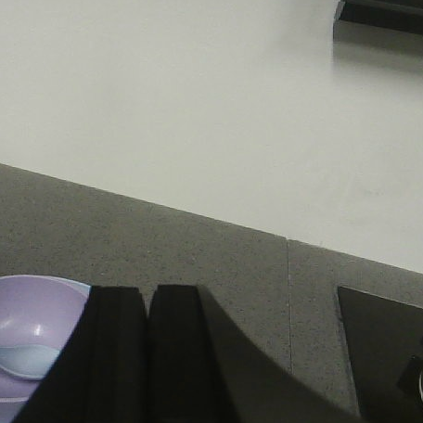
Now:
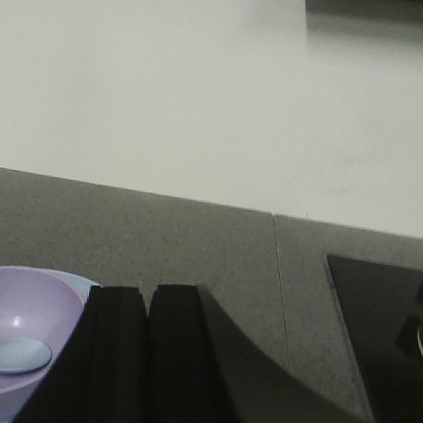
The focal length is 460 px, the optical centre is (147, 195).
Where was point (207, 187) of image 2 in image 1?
[224, 208]
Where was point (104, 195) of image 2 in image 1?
[123, 206]
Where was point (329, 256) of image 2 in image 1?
[339, 288]
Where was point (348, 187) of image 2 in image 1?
[363, 221]
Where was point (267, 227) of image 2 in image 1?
[280, 253]
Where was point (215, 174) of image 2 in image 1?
[234, 196]
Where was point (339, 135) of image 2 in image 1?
[359, 170]
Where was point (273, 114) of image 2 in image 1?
[296, 143]
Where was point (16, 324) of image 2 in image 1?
[36, 332]
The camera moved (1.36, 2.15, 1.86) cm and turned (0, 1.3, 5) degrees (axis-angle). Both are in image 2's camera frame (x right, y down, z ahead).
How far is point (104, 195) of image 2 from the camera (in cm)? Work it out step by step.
Match in image 1: (123, 206)
Lens distortion: small
Without the rotation = (123, 206) rotated by (0, -1.3, -5) degrees = (114, 209)
Disparity in y = 209 - 195 = 14 px
Pixels from centre = 209 - 195 = 14 px
Depth = (focal length × move down - pixels from centre × move ahead) / disparity = (460 × 2.15 - 14 × 1.86) / 14 = (989 - 26.04) / 14 = 962.96 / 14 = 68.8 cm
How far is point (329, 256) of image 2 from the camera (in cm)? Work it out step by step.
Match in image 1: (339, 288)
Lens distortion: small
Without the rotation = (339, 288) rotated by (0, -1.3, -5) degrees = (334, 271)
Disparity in y = 271 - 256 = 15 px
Pixels from centre = 271 - 195 = 76 px
Depth = (focal length × move down - pixels from centre × move ahead) / disparity = (460 × 2.15 - 76 × 1.86) / 15 = (989 - 141.36) / 15 = 847.64 / 15 = 56.5 cm
